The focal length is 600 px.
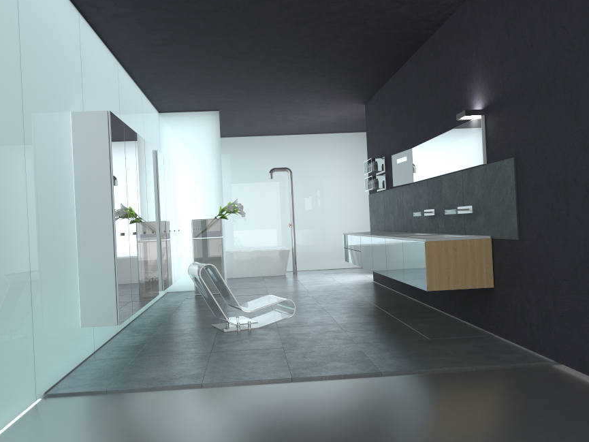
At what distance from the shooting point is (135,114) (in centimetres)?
988

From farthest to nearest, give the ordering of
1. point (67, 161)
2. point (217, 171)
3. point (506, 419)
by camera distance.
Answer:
point (217, 171) > point (67, 161) > point (506, 419)

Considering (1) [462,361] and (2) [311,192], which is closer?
(1) [462,361]

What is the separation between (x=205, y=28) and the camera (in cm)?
746

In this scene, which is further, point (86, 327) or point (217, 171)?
point (217, 171)

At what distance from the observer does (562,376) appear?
16.0 feet

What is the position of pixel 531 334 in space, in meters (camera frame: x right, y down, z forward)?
(2.24, 1.07, 5.73)

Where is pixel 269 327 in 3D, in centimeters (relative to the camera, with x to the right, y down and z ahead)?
(-32, 137, 777)

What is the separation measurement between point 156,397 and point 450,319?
167 inches

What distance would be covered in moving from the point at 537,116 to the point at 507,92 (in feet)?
2.22

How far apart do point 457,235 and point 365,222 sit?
9540 millimetres

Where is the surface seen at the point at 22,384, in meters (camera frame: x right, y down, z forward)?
(-2.06, 1.24, 4.56)

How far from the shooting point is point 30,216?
4881 mm

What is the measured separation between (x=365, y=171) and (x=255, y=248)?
5459 millimetres

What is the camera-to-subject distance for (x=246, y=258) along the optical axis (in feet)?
50.5

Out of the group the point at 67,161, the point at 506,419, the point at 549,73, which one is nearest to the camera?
the point at 506,419

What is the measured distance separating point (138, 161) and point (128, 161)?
2.24 ft

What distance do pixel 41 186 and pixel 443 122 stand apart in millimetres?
5077

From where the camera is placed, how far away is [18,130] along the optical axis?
470 centimetres

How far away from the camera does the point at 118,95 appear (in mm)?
8634

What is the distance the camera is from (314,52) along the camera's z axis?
8.75 meters

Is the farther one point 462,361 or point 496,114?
point 496,114

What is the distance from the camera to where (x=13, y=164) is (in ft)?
15.1
